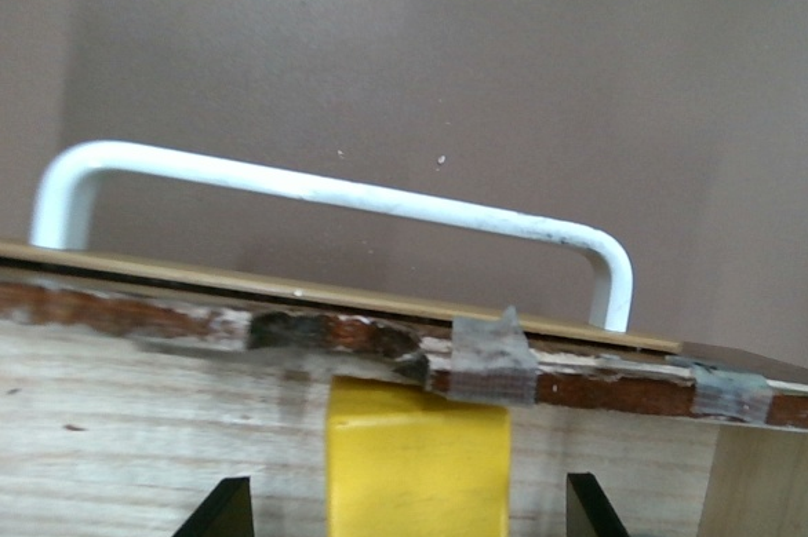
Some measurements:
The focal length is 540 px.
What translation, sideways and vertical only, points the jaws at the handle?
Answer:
left by 3.3 in; up by 3.6 in
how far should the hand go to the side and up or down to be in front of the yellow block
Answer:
right by 0.2 in; up by 0.7 in
